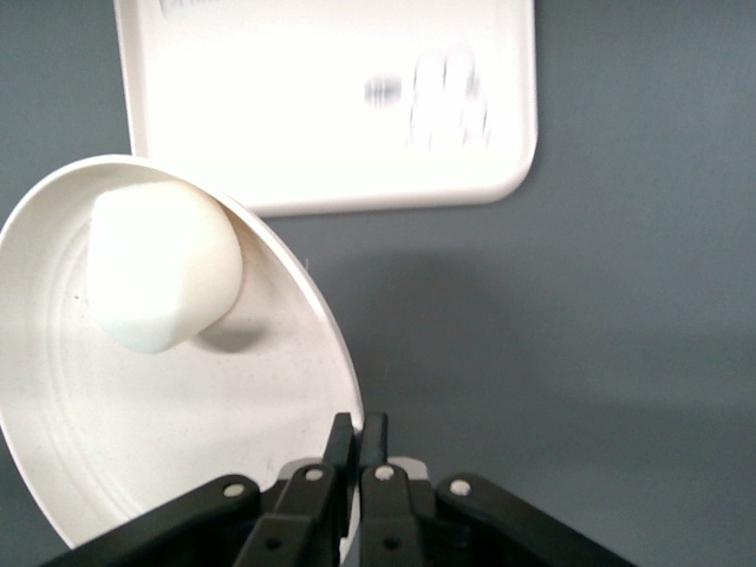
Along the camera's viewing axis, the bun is seven inches out.
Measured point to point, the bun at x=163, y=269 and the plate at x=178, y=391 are three inches apart.
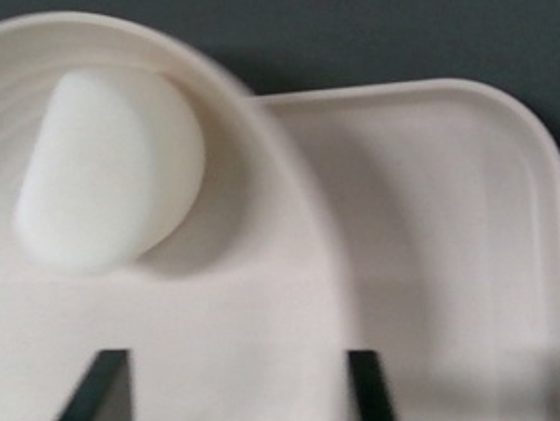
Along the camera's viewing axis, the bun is eight inches out.
